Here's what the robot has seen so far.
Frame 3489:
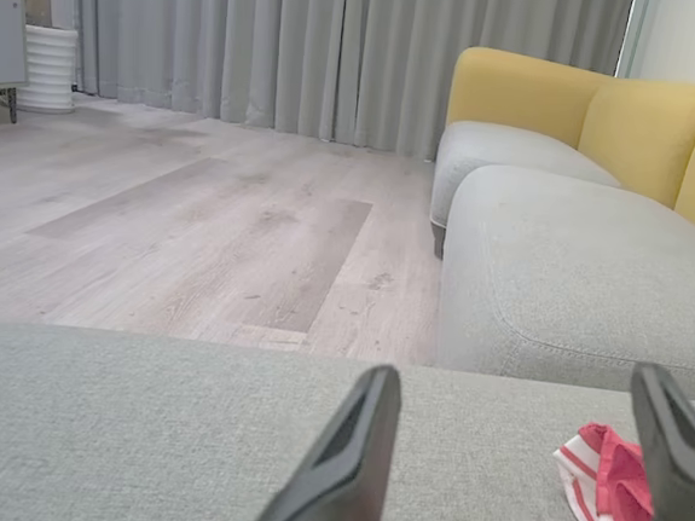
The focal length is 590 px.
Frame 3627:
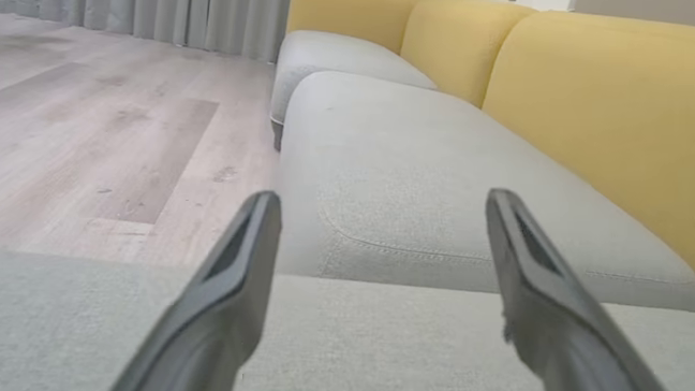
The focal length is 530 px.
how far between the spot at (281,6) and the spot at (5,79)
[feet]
About 6.1 feet, straight-line.
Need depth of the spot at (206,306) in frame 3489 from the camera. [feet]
It's about 4.4 feet away.
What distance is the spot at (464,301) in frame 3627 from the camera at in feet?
Around 1.4 feet.
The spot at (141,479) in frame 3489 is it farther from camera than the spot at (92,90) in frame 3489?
no
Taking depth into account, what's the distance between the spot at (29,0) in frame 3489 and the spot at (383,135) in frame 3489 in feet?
Just about 5.5 feet.
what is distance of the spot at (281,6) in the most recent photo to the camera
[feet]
The camera is 11.3 feet from the spot at (281,6) in the most recent photo.
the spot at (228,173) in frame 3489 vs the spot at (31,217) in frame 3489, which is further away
The spot at (228,173) in frame 3489 sits farther back.
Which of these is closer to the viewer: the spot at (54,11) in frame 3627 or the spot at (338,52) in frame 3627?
The nearer one is the spot at (338,52) in frame 3627.
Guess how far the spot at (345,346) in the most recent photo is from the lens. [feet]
The spot at (345,346) in the most recent photo sits about 1.1 feet away.
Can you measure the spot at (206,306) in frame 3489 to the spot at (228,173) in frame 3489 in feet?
approx 4.1 feet
